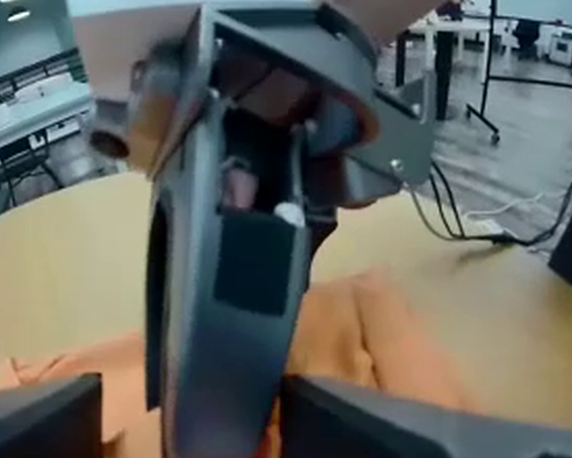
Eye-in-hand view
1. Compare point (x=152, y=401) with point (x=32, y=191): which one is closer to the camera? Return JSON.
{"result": "point (x=152, y=401)"}
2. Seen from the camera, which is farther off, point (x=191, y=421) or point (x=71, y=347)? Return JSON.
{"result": "point (x=71, y=347)"}
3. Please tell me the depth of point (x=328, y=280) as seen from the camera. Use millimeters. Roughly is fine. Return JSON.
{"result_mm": 265}
